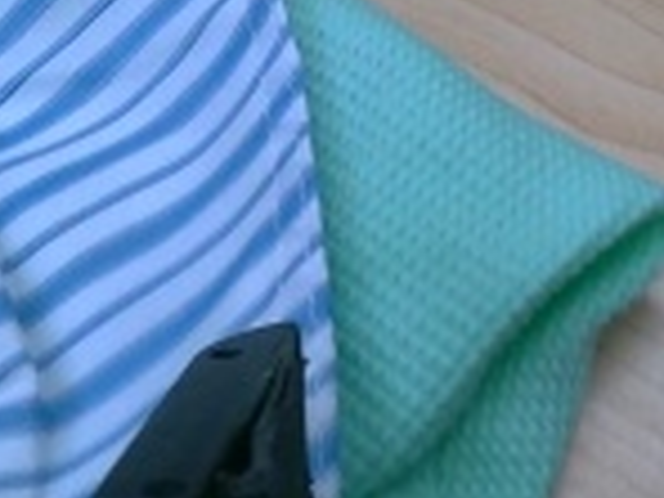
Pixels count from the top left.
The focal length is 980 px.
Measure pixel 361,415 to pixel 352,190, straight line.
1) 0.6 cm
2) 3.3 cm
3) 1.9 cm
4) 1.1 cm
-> 2
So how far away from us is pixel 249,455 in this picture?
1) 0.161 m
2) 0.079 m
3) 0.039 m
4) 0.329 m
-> 2
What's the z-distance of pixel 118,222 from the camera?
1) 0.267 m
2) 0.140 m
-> 2
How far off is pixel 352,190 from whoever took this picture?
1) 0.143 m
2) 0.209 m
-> 1
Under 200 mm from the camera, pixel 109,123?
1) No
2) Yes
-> 2
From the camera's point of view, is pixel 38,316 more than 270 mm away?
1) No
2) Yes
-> 1
